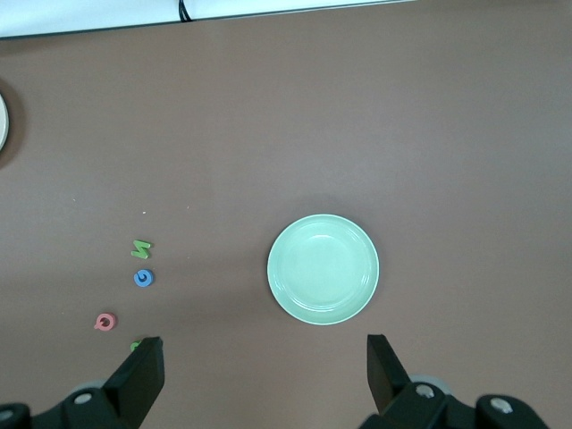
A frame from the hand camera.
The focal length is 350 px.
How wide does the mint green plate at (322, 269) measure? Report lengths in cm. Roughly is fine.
About 20 centimeters across.
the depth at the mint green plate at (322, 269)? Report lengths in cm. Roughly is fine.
Its depth is about 63 centimeters.
